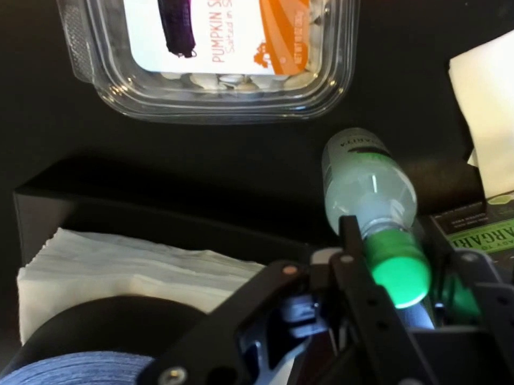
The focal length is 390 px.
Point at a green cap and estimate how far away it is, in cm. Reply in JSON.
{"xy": [397, 261], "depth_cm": 14.4}
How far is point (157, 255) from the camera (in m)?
0.255
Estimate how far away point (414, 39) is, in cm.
27.4
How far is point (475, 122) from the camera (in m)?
0.300
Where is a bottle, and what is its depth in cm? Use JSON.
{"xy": [368, 186], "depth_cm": 18.9}
